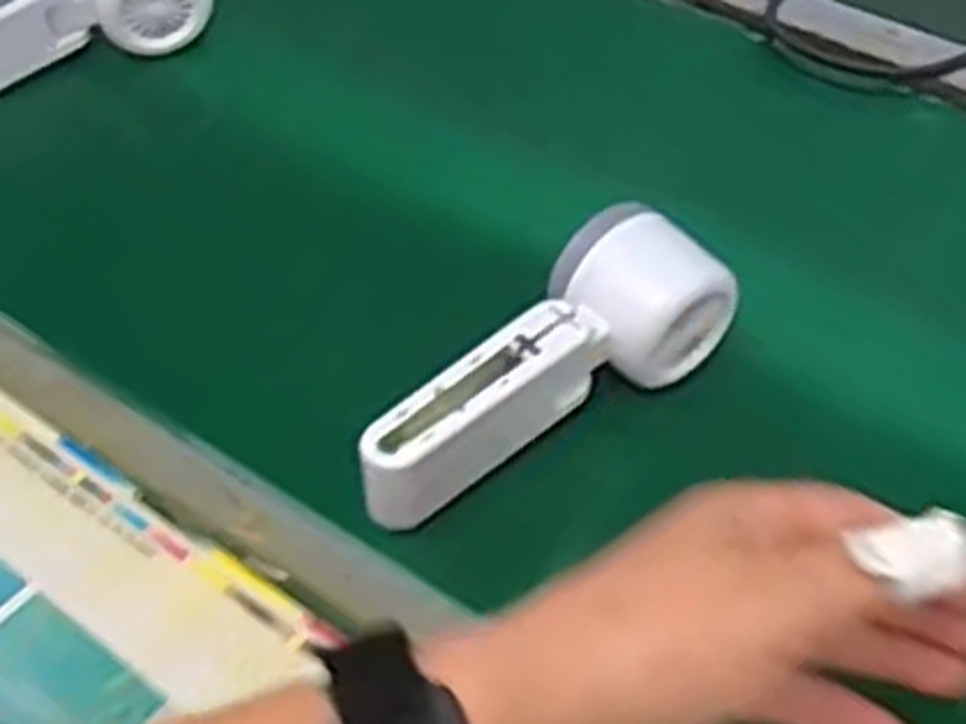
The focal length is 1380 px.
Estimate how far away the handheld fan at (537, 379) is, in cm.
51.4
